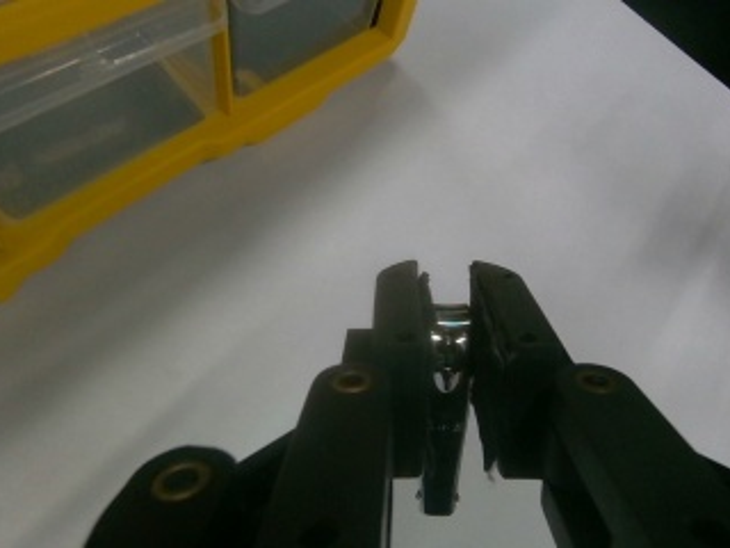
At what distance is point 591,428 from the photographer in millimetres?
60

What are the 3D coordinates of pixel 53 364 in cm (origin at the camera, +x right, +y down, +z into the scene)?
(-13.8, 4.0, 22.6)

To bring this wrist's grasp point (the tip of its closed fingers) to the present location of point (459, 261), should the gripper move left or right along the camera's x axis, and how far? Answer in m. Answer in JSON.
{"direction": "right", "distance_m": 0.039}

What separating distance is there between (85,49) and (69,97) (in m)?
0.017

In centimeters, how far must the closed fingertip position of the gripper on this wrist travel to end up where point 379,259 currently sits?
17.0

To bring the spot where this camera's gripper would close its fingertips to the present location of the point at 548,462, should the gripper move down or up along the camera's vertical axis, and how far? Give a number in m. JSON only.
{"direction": "down", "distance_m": 0.022}

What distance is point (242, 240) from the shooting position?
0.879ft

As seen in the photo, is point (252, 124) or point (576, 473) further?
point (252, 124)

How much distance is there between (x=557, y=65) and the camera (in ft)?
1.244

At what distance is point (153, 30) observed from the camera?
18.5 centimetres

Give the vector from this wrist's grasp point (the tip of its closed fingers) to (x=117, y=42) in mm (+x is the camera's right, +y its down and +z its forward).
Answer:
(-105, -88, 67)

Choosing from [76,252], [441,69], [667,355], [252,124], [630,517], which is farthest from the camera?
[441,69]

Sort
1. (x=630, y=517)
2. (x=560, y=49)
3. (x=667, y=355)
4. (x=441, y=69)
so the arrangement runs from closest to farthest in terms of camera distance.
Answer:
(x=630, y=517)
(x=667, y=355)
(x=441, y=69)
(x=560, y=49)

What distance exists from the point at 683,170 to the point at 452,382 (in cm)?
37.0

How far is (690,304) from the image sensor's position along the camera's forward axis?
0.315 metres

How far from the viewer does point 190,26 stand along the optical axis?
195mm

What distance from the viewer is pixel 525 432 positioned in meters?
0.075

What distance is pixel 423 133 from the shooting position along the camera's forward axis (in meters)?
0.324

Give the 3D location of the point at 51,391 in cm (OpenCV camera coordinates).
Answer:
(-13.6, 5.1, 22.2)

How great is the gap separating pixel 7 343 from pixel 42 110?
0.112 m

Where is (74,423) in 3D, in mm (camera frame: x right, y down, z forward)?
(-124, 64, 219)

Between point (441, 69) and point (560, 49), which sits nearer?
point (441, 69)

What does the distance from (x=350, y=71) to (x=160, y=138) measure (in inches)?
4.82

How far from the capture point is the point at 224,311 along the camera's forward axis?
0.251m

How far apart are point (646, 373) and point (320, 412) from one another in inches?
11.32

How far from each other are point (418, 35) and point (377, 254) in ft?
0.602
